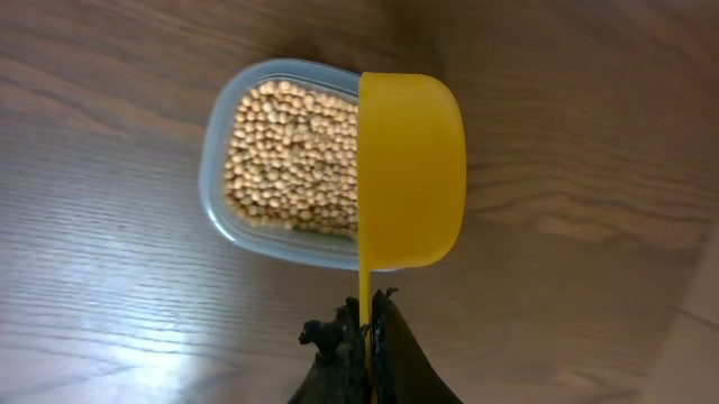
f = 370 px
Query: what is distance of the yellow scoop at [410, 168] to the camera
(in centimeters) Return JSON.
Result: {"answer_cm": 9.4}
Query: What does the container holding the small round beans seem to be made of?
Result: It seems to be made of clear plastic.
Query: If I'm looking through this camera, how far away is the spot at pixel [581, 199] (centimeters)? Return JSON.
Result: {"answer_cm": 38.6}
Query: Given the spot at pixel [631, 195] and the spot at pixel [599, 48], return the one closer to the camera. Return JSON.
Result: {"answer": "spot at pixel [599, 48]"}
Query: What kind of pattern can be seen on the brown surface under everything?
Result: Wavy wood grain
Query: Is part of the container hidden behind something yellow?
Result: Yes, a yellow object covers its right side.
Query: Work out how much farther the spot at pixel [579, 135] lies from the camera than the spot at pixel [245, 52] does. (in centimeters) Return JSON.
Result: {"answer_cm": 10.4}
